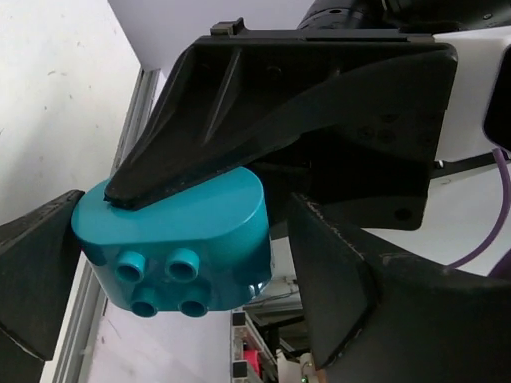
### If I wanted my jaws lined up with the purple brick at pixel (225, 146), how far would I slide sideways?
not in frame

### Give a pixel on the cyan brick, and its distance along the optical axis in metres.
(187, 237), 0.109 metres

